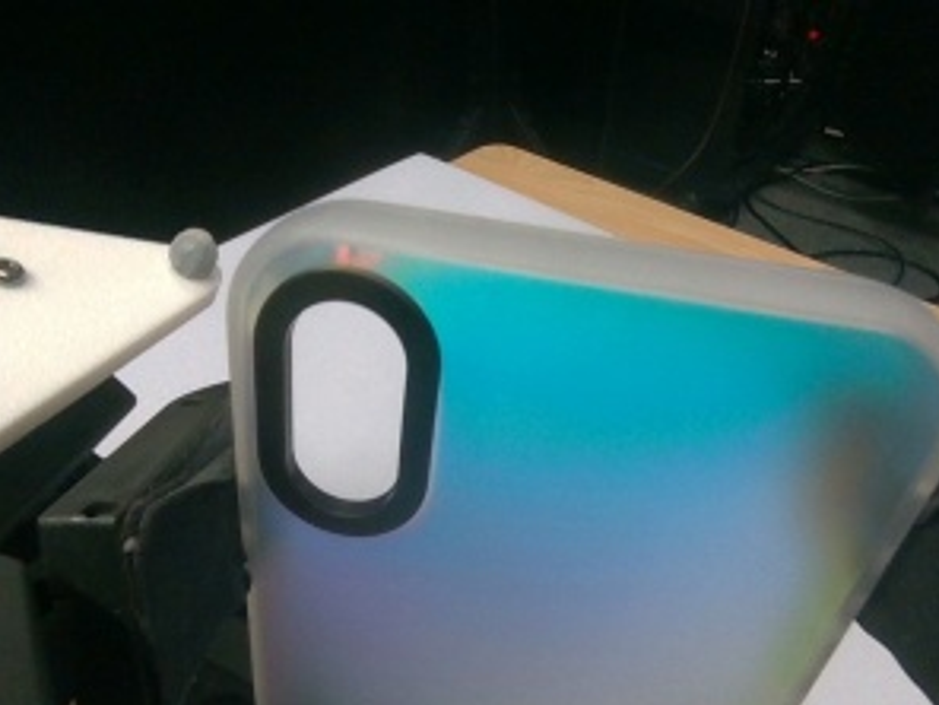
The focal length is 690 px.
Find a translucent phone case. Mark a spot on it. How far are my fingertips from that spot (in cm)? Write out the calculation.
Where the fingertips would meet: pixel (515, 420), depth ≈ 11.2 cm
Translucent phone case: pixel (617, 477), depth ≈ 6.8 cm
Forward = object depth - fingertip depth = 6.8 - 11.2 = -4.4 cm
Right of the fingertips ≈ 0.7 cm
Down from the fingertips ≈ 0.3 cm
Straight-line distance = √(forward² + right² + down²) = √((-4.4)² + 0.7² + 0.3²) = 4.5 cm
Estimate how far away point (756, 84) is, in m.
1.565
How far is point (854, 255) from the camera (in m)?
1.598
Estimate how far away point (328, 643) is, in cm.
8.3
